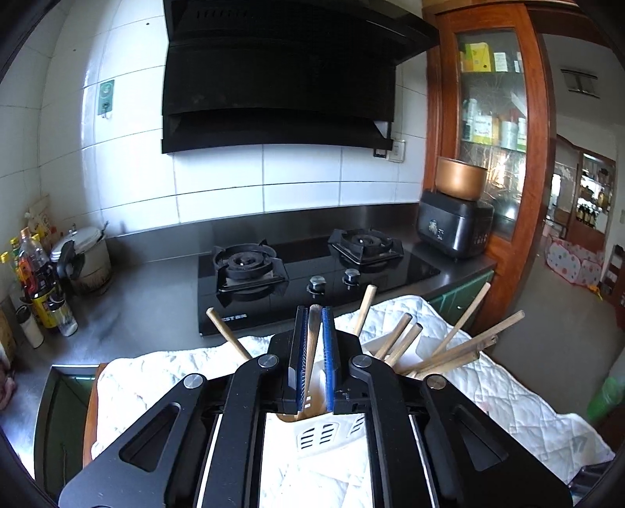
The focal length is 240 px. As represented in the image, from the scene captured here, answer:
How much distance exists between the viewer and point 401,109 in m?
0.960

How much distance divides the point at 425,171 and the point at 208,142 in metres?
1.055

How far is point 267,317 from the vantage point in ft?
1.759

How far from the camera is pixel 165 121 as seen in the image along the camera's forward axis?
57.1 cm

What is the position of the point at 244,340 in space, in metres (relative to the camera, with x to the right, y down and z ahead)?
(-0.134, 0.167, 0.424)

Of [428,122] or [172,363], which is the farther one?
[428,122]

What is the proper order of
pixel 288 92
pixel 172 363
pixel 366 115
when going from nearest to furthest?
pixel 172 363, pixel 288 92, pixel 366 115

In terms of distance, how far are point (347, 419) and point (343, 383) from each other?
0.564ft

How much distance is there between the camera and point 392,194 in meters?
1.128

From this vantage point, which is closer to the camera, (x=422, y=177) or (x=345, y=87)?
(x=345, y=87)

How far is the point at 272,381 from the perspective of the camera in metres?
0.076

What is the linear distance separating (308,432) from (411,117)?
1270 millimetres

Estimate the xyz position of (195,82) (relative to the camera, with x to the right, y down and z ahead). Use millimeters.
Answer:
(-369, -527, 538)

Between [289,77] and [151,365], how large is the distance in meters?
0.881

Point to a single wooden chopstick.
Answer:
[311, 351]

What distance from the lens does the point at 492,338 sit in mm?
138

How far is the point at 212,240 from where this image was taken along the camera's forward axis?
83.7cm

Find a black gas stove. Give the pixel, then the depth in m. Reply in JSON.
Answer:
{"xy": [313, 265], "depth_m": 0.774}

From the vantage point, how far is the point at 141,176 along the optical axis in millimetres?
656
